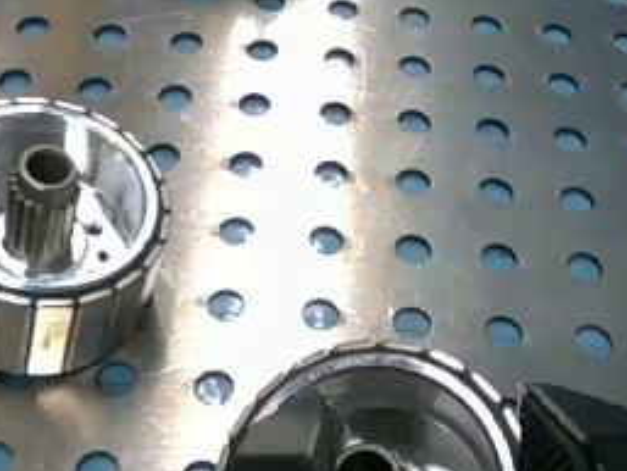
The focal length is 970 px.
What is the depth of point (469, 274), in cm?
16.2
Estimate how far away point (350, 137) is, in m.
0.18
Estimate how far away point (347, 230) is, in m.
0.17
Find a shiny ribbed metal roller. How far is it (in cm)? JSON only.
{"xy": [35, 203], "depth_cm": 12.9}
